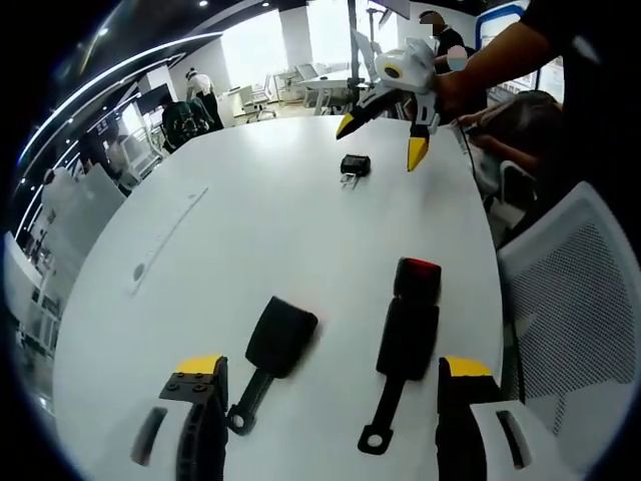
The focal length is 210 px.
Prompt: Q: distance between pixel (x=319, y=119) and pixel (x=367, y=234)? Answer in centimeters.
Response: About 52.4 cm apart.

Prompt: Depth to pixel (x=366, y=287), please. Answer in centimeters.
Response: 23.7 cm from the camera.

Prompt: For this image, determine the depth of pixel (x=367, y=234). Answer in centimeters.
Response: Around 28.1 cm.

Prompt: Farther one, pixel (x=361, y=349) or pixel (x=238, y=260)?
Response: pixel (x=238, y=260)

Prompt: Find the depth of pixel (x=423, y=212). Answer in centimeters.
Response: About 29.6 cm.

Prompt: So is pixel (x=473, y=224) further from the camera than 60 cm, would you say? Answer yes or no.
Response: No

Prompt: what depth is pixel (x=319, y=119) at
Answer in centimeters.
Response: Looks like 58.6 cm.

